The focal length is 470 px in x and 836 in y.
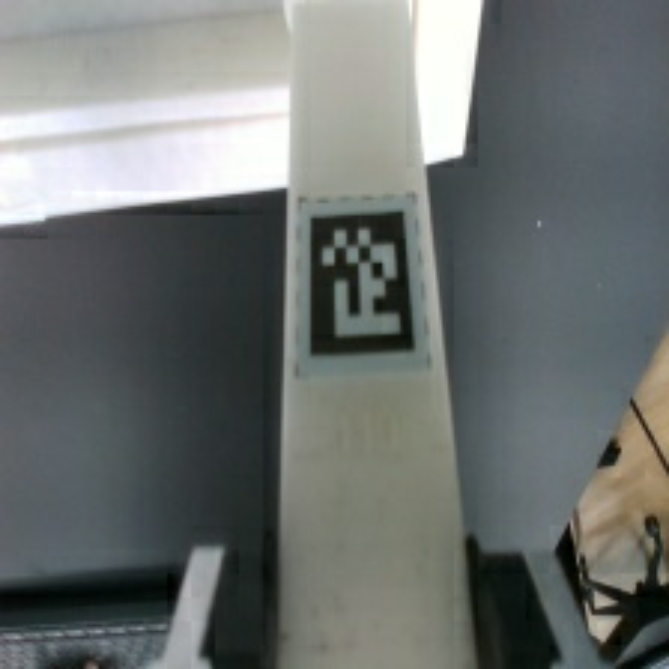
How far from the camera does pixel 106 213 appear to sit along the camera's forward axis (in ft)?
0.771

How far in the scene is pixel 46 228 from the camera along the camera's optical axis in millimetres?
238

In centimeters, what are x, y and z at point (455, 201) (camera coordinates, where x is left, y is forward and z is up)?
(-5.9, 24.1, 3.7)

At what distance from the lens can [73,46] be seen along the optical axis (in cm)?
18.2

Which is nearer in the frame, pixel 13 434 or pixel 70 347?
pixel 70 347

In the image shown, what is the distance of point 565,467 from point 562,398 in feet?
0.231

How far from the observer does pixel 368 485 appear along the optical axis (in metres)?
0.079

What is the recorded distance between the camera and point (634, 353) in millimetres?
316

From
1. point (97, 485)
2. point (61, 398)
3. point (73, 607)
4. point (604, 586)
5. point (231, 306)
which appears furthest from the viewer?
point (604, 586)

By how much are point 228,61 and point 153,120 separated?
1.18 inches

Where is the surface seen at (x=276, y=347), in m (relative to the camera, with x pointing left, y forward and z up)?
(0.040, 0.295, -0.007)

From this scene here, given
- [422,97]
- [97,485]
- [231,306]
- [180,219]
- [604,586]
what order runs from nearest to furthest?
[422,97] < [180,219] < [231,306] < [97,485] < [604,586]

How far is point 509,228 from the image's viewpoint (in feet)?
0.830

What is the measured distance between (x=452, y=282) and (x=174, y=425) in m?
0.199

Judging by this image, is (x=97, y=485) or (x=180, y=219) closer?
(x=180, y=219)

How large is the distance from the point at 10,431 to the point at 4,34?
0.673 ft

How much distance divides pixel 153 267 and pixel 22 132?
8.4cm

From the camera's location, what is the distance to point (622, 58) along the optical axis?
20.5 centimetres

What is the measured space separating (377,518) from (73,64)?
0.542 feet

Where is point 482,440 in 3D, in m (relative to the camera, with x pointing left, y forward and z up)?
(-0.110, 0.363, -0.048)

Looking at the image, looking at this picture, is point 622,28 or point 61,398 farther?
point 61,398

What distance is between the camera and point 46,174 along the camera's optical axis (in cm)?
18.2

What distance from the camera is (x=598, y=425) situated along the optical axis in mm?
361
